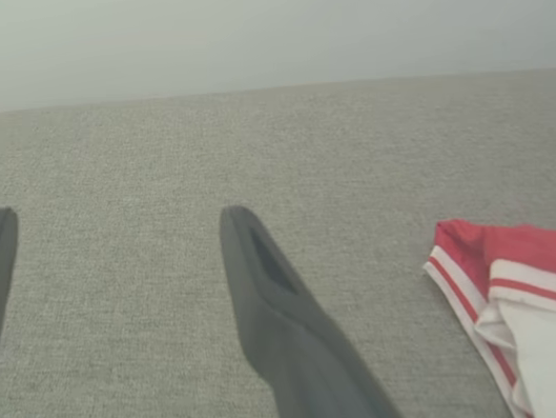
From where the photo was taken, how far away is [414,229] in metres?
0.297

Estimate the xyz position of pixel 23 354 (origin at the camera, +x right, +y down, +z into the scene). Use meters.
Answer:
(-0.116, 0.069, 0.221)

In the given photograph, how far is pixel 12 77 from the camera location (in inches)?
24.01

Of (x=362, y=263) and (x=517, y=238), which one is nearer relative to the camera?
(x=517, y=238)

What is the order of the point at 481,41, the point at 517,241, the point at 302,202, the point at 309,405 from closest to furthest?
the point at 309,405
the point at 517,241
the point at 302,202
the point at 481,41

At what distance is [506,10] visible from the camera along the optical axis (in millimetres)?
636

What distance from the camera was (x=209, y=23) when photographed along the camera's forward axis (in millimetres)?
600

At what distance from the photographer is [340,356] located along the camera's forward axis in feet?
0.245

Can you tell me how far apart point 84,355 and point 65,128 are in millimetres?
254

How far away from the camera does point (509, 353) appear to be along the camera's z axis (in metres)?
0.236

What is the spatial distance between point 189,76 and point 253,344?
589mm

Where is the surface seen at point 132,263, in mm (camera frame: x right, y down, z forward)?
(-77, 30, 270)

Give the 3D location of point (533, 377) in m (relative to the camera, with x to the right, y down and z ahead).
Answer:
(0.090, 0.061, 0.216)

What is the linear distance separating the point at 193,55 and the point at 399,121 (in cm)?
31.3

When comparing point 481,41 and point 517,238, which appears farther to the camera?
point 481,41

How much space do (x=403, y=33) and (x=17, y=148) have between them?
46.0 cm

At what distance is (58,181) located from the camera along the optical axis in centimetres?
33.7

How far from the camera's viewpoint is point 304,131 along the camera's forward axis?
39.3 centimetres

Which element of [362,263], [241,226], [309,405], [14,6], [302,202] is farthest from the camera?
[14,6]

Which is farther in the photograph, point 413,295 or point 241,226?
point 413,295

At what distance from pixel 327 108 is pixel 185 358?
10.47 inches

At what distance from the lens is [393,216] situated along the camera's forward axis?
1.003ft

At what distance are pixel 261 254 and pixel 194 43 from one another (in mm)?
567
